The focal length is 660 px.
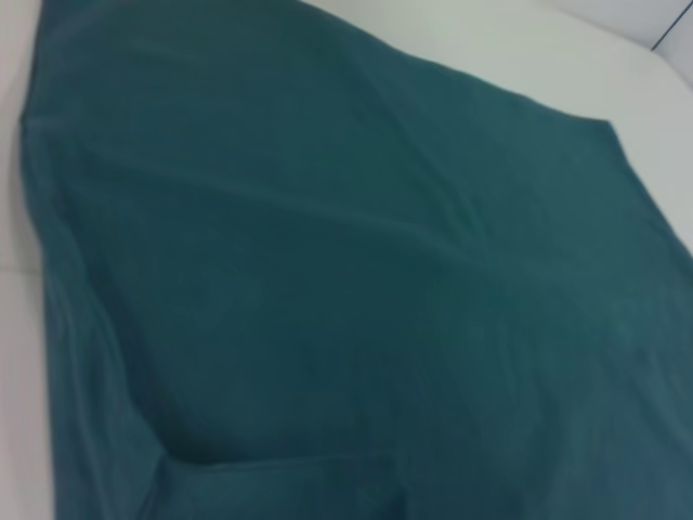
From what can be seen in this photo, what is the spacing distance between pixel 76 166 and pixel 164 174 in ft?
0.141

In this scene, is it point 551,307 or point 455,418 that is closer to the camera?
point 455,418

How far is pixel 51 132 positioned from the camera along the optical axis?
1.074 ft

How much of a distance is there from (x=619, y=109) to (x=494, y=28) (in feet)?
0.551

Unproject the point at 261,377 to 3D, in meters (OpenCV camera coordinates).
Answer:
(-0.034, 0.050, 0.286)

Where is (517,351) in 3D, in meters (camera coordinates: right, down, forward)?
(0.101, 0.050, 0.376)

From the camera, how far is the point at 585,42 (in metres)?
0.864

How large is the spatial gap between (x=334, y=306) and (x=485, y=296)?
110 mm

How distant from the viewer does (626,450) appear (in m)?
0.360

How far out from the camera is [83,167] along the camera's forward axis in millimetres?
322

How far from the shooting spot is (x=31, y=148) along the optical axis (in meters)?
0.315

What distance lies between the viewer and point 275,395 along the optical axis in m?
0.283

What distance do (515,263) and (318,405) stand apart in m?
0.203

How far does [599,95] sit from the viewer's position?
29.42 inches

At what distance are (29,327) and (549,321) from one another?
0.293 m

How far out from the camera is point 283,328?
31.0 centimetres

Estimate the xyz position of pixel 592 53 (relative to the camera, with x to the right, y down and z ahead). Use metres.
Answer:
(0.322, -0.267, 0.845)

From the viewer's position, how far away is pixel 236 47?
18.28 inches

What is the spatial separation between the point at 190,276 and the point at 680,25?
94.3 centimetres
